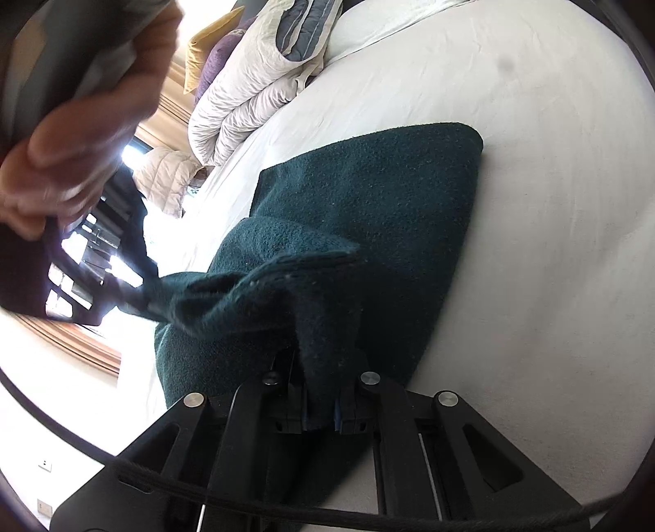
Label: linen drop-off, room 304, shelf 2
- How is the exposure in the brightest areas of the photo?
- Overexposed and washed out
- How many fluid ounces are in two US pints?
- Two US pints equal 32 US fluid ounces.
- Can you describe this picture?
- A wide-angle, tilted view shows black grippers at a dark green cloth on a white bed, with a hand at the upper left and pillows and a quilt in the background.
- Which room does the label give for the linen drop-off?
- Room 304
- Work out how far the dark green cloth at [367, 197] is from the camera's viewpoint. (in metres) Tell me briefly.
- Along the camera's viewing axis, the dark green cloth at [367, 197] is 0.133 m out.
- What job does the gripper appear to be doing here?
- Folding or handling a cloth
